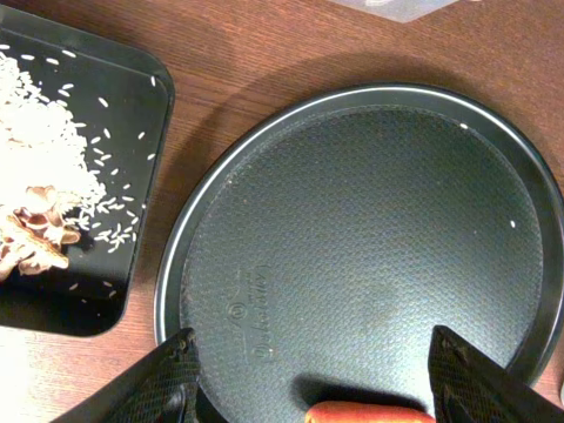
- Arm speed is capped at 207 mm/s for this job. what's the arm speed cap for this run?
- The arm speed is capped at 207 mm/s.
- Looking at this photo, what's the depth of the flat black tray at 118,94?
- Approximately 268 mm
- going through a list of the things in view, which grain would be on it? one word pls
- Rice
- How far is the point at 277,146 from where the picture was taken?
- Approximately 285 mm
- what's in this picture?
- A gripper over a wooden surface with a round black pan, an orange-red object between its fingers, and a black tray of white grains on the left.
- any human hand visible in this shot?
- No, there's no human hand in view.
